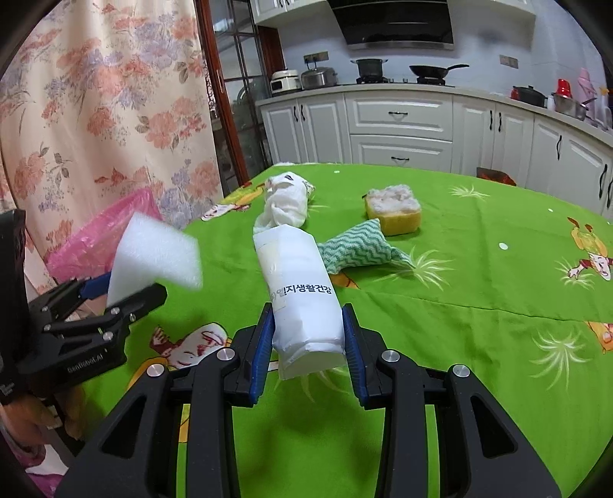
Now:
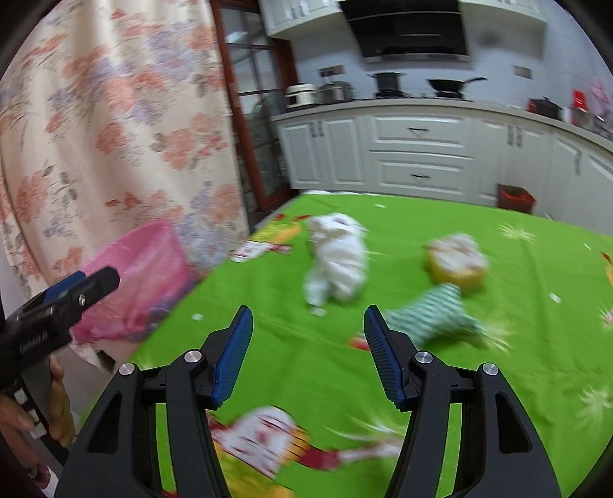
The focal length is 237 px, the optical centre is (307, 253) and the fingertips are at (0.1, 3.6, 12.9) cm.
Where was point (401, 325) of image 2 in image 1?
[322, 251]
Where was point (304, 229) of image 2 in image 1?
[263, 191]
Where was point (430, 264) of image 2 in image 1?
[367, 210]
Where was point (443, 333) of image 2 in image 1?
[363, 259]
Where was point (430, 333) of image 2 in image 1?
[349, 257]
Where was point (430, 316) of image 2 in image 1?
[348, 242]
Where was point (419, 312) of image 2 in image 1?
[340, 239]
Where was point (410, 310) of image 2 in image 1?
[333, 239]
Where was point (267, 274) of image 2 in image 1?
[226, 227]
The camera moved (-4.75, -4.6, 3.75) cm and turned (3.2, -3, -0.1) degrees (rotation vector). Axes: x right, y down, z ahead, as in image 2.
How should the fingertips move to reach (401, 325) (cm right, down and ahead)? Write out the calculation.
In image 1: (322, 251)
Lens distortion: too large to triangulate
Depth by eye ≈ 16.5 cm
Right of the camera ≈ 7.1 cm
Down from the camera ≈ 5.5 cm
From the fingertips = (right, down, depth) - fingertips = (7.1, 5.5, 16.5) - (0.1, 3.6, 12.9) = (7.0, 1.9, 3.6) cm
Between the fingers? no
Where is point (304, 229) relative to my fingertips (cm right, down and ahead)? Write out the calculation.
In image 1: (263, 191)
Lens distortion: small
Corrected for the turn = (263, 191) rotated by (-3.2, 3, 0.1) degrees = (276, 205)
Parallax in x = 276 - 304 = -28 px
Pixels from centre = 276 - 307 = -31 px
Depth = (focal length × move right - pixels from centre × move ahead) / parallax = (237 × (-4.75) - (-31) × 3.75) / (-28) = (-1125.75 - (-116.25)) / (-28) = -1009.5 / (-28) = 36.1 cm
Right of the camera ≈ -0.6 cm
Down from the camera ≈ -3.6 cm
From the fingertips = (right, down, depth) - fingertips = (-0.6, -3.6, 36.1) - (0.1, 3.6, 12.9) = (-0.7, -7.2, 23.2) cm
Between the fingers? no
